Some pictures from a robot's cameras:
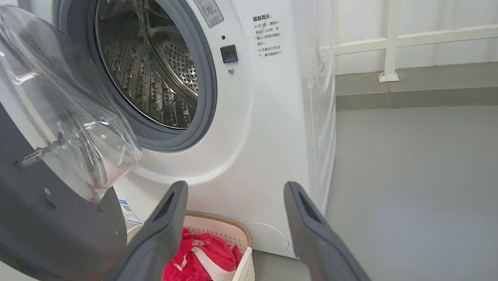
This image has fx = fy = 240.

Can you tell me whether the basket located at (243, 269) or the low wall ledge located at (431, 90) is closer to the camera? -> the basket
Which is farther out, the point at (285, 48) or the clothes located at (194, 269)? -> the clothes located at (194, 269)
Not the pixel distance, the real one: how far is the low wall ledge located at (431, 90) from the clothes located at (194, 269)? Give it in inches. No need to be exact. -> 43 in
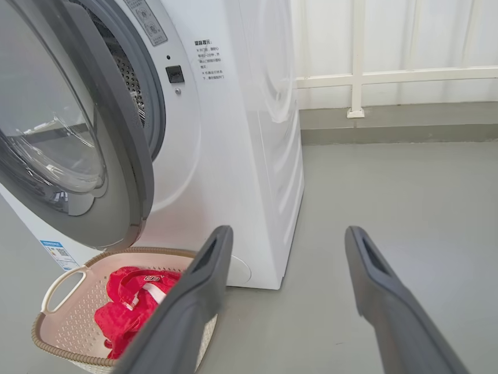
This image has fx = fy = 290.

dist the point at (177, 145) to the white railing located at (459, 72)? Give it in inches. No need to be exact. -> 48 in
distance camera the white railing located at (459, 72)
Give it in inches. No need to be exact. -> 44 in
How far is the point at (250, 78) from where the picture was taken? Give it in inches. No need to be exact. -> 17 in
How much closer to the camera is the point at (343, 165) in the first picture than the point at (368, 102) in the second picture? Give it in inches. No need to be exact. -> 20 in
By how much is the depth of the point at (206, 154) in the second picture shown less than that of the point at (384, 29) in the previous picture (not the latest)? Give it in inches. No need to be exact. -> 27 in
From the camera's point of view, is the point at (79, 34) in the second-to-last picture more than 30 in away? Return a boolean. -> false
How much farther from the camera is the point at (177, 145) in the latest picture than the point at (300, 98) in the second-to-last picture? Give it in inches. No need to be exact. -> 6 in
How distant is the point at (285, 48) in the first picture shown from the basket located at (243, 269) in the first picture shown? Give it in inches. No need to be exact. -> 14 in
